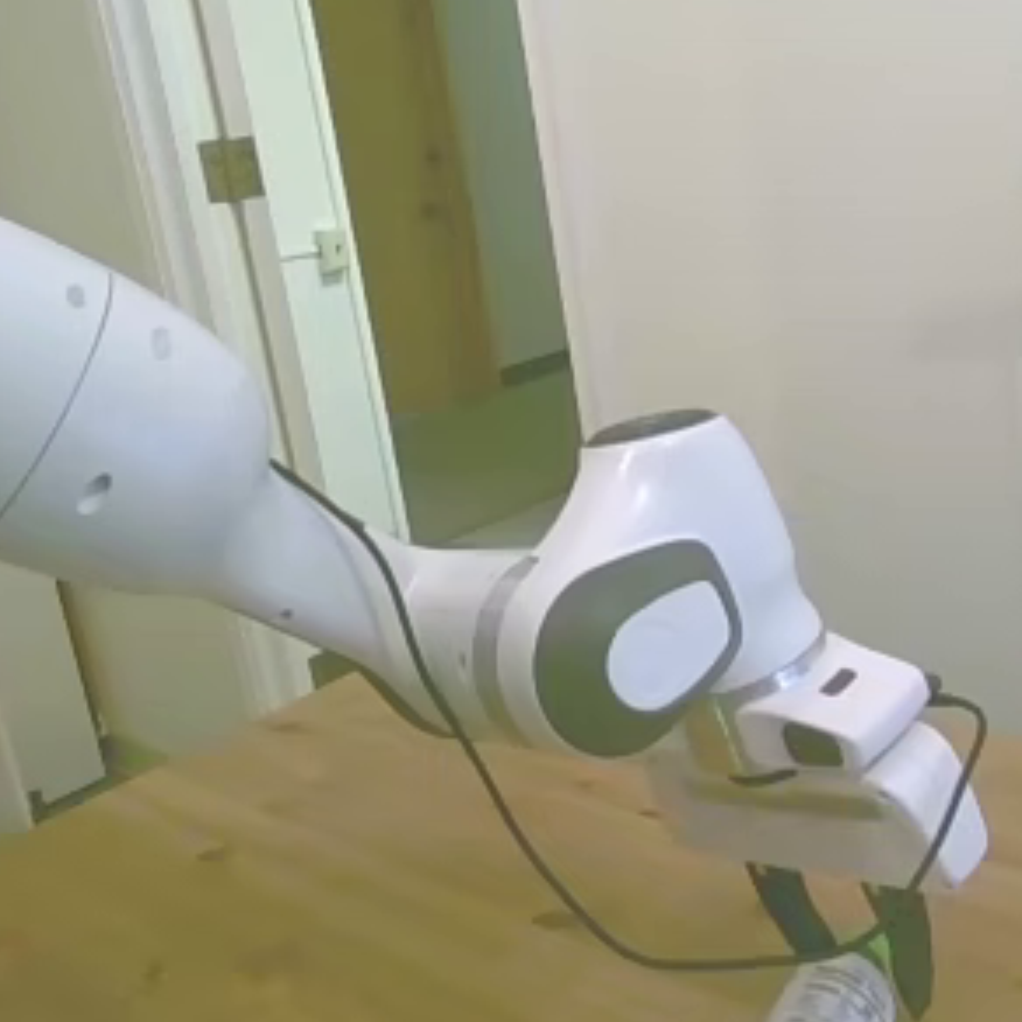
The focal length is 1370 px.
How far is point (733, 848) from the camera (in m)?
0.747
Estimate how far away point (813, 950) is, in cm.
75.9
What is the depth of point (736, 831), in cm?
73.8
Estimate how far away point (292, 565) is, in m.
0.613
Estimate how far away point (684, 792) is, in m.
0.756
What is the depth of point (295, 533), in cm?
61.4
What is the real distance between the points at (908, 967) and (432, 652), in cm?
29.6
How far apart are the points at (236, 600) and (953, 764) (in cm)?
33.8
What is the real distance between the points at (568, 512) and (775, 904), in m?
0.276
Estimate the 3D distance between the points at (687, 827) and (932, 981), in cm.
15.2
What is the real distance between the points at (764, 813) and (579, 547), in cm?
20.2
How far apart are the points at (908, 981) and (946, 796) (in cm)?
13.0
